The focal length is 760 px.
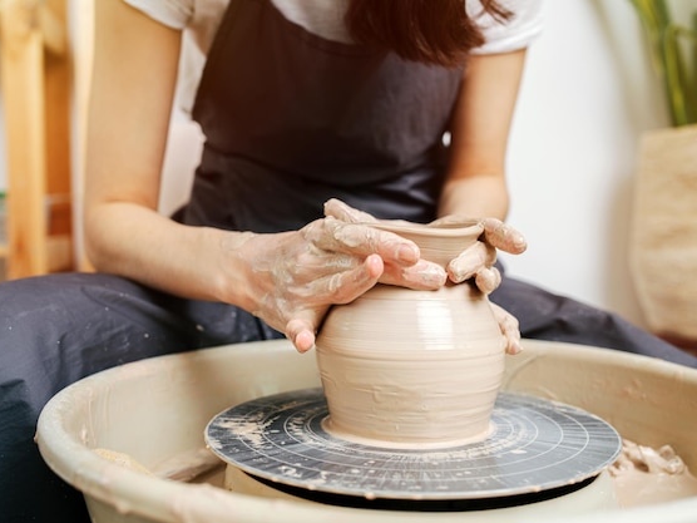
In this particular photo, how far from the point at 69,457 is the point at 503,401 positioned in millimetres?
550

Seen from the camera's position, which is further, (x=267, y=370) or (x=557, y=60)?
(x=557, y=60)

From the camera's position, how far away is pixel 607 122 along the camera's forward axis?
89.9 inches

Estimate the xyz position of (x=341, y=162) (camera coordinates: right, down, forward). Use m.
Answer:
(-0.01, -0.17, 1.32)

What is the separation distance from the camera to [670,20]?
6.80 ft

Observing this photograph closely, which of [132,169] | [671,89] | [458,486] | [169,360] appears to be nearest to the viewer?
[458,486]

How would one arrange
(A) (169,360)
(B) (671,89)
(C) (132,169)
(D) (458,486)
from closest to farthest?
(D) (458,486)
(A) (169,360)
(C) (132,169)
(B) (671,89)

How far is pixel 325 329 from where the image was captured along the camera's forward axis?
784 millimetres

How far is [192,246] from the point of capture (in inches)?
38.3

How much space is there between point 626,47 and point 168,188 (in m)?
1.41

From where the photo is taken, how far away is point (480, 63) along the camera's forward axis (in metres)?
1.33

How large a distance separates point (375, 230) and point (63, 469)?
33 cm

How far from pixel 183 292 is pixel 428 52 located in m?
0.46

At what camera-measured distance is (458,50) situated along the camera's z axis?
3.45 feet

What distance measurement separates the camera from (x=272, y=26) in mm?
1191

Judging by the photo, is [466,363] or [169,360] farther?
[169,360]

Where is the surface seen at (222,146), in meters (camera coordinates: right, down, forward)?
(-0.23, -0.21, 1.38)

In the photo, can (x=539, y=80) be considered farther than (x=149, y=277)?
Yes

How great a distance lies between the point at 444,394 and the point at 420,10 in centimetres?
51

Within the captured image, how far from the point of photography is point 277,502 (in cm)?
48

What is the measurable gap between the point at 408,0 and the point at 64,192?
176 centimetres

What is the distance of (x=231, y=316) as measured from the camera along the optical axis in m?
1.15

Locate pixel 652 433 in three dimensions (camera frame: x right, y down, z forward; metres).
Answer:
(0.39, 0.22, 0.97)
